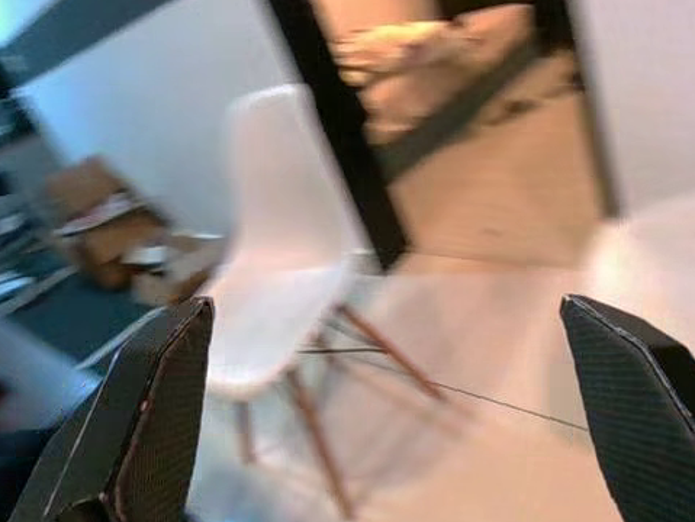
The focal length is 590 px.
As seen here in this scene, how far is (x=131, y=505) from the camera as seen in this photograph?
0.232 feet

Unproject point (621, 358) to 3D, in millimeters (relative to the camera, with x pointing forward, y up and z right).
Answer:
(92, -15, 42)

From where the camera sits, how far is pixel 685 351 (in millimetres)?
92

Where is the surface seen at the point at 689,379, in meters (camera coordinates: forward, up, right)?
(0.084, -0.017, 0.048)

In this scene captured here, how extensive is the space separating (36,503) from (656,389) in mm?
81

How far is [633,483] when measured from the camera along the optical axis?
8.7cm

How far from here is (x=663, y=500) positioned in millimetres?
80

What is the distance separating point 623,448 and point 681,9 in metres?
1.004

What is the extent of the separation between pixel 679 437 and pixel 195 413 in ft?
0.227

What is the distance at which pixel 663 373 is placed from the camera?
0.083 m

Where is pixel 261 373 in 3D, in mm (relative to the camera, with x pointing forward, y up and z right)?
(890, -167, -128)

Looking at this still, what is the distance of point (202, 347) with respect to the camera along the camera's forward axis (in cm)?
10.2

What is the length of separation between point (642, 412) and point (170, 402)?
68 millimetres

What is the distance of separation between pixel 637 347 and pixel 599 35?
1.038 m

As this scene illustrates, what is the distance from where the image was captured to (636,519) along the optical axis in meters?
0.086

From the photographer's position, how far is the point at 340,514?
111.9 cm

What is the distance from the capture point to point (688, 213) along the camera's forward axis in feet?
2.753

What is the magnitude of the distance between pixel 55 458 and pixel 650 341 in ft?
0.279
